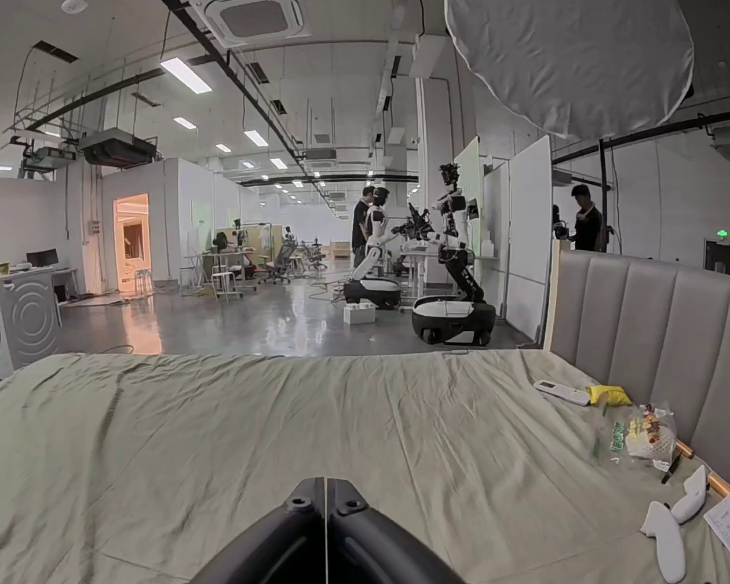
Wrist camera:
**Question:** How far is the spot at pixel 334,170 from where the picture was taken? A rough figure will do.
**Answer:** 294 inches

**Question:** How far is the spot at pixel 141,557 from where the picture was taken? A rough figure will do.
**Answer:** 9 inches

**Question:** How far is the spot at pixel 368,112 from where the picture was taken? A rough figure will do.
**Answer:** 282 inches

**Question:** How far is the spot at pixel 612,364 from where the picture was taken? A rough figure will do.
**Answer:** 28 inches

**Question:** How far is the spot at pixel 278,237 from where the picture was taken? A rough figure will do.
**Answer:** 273 inches

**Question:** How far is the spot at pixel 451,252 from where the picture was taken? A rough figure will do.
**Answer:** 105 inches

